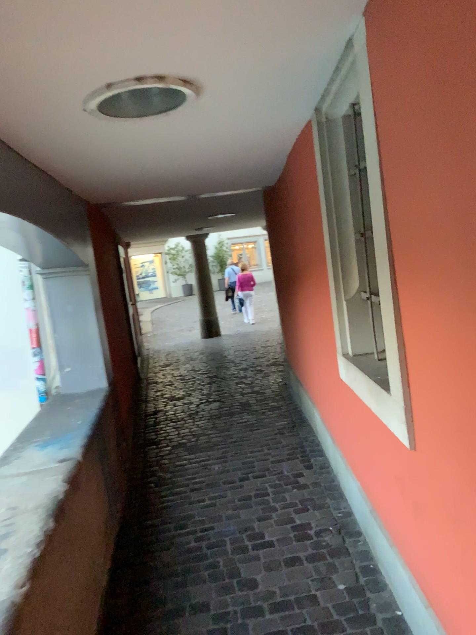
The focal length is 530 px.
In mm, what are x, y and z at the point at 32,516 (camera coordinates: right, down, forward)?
(-687, 689, 1777)

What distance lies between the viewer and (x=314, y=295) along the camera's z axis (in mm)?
3146

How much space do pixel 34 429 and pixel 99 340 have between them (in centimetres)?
91

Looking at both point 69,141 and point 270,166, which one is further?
point 270,166

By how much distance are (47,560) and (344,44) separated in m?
1.85

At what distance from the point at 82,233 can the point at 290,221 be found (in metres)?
1.61

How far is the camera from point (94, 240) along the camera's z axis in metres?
3.79

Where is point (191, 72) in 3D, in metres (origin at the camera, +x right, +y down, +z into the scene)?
(-0.14, -0.72, 1.60)

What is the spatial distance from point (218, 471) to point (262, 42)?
108 inches

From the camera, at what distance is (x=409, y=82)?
1.16 metres

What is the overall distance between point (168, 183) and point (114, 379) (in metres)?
1.39

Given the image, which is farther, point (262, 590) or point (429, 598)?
point (262, 590)

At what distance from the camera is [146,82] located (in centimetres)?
160

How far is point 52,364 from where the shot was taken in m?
3.87

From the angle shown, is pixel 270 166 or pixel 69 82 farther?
pixel 270 166

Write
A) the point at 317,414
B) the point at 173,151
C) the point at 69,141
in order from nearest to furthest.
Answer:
the point at 69,141
the point at 173,151
the point at 317,414

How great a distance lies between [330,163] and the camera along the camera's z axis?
2.42m

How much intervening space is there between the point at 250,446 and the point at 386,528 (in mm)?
1952

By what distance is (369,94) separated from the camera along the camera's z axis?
147 cm

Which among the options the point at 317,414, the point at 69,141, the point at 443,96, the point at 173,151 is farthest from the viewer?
the point at 317,414

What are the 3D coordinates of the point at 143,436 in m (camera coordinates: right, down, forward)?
(-0.78, 1.05, 4.42)

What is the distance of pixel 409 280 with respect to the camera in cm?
140

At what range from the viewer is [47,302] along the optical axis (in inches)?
145
